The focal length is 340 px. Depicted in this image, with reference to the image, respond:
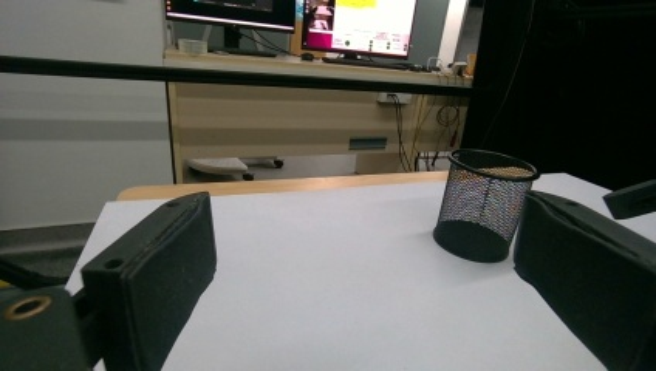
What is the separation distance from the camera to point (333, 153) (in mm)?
1661

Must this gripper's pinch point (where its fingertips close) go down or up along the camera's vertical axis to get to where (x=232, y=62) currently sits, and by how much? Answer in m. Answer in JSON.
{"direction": "up", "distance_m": 0.483}

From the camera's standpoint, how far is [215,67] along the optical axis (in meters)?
1.282

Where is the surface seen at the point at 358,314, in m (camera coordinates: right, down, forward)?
(0.024, 0.101, 0.259)

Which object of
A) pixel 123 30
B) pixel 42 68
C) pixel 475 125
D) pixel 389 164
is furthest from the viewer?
pixel 389 164

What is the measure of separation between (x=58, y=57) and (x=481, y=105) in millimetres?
1631

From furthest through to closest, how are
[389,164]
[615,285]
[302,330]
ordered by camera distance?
[389,164], [302,330], [615,285]

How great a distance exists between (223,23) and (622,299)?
5.929ft

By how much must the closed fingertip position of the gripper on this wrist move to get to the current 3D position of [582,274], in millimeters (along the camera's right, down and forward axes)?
(46, 13, -38)

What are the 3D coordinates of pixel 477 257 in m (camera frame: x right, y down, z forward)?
(0.155, 0.075, 0.345)

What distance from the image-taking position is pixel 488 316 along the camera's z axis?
10.68 inches

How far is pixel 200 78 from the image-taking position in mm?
1022

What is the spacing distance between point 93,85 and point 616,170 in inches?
76.62

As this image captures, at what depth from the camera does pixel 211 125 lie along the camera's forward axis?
1.400 metres

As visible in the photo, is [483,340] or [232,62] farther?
[232,62]

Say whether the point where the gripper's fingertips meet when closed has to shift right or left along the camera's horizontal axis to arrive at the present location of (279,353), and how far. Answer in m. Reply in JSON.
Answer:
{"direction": "left", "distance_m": 0.042}

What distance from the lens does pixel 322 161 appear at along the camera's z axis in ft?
8.095

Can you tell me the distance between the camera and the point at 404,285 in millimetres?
299

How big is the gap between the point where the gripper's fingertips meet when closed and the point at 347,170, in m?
2.222

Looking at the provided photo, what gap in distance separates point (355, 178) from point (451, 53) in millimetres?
5068

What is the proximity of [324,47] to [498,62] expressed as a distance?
2.754 feet

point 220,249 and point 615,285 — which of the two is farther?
point 220,249

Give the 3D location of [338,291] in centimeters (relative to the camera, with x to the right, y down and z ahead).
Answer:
(0.9, 9.0, 28.3)

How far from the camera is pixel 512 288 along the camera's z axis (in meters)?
0.310

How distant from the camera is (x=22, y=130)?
1136mm

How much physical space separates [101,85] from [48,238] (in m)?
0.648

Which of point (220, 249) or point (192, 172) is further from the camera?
point (192, 172)
